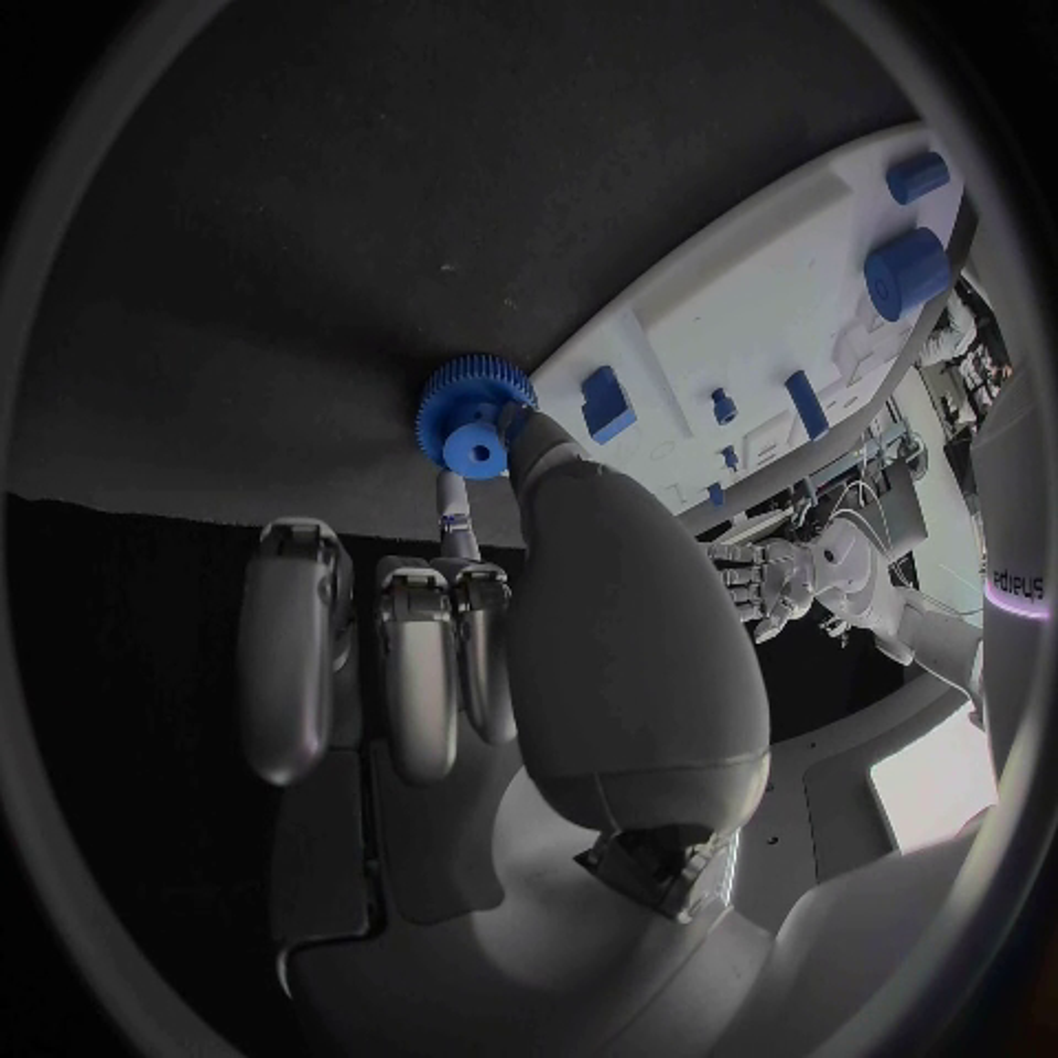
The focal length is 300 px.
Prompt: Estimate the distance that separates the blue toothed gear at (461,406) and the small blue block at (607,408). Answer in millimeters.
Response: My estimate is 65mm.

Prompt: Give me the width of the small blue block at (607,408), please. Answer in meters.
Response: Close to 0.020m.

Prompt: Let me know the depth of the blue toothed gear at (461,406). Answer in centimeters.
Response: Approximately 12.6cm.

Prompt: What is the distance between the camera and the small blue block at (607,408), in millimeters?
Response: I'd estimate 126mm.

